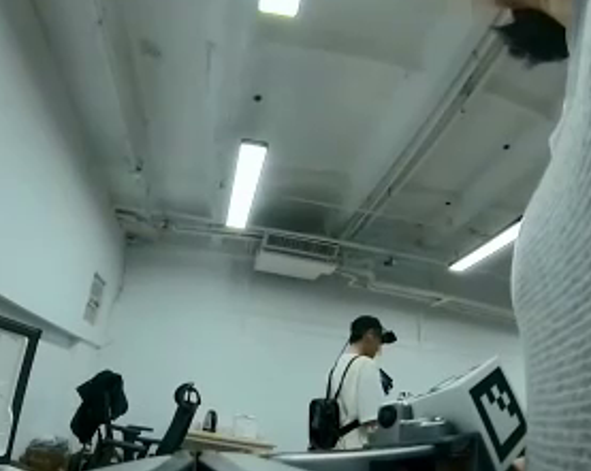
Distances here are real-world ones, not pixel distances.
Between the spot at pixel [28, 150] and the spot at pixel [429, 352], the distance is 5.30 m.
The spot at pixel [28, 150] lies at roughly 1.69 m from the camera.
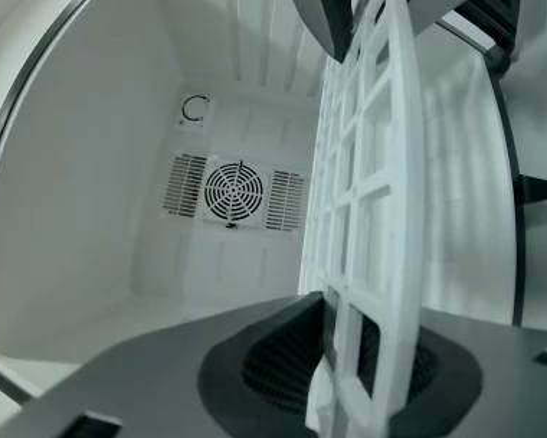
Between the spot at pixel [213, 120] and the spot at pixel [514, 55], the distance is 0.43 m.
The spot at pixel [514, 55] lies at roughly 0.11 m from the camera.
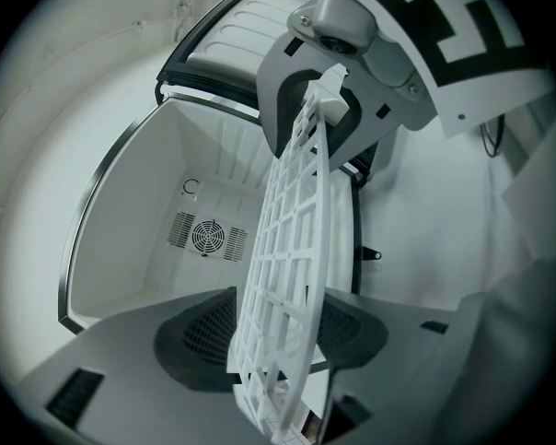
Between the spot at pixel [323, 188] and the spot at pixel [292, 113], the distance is 0.08 m.
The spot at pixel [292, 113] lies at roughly 0.10 m from the camera.
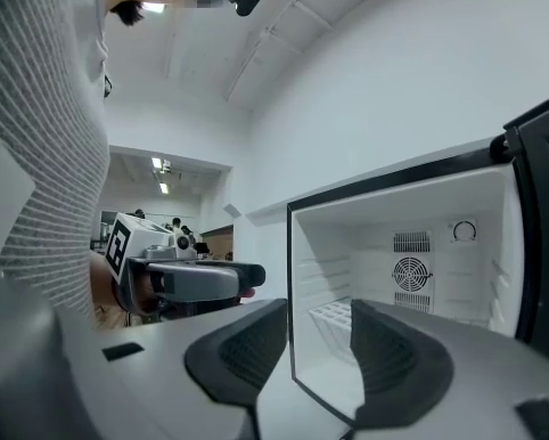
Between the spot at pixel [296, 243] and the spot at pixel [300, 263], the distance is 0.05 m.
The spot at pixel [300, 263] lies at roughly 0.38 m from the camera.
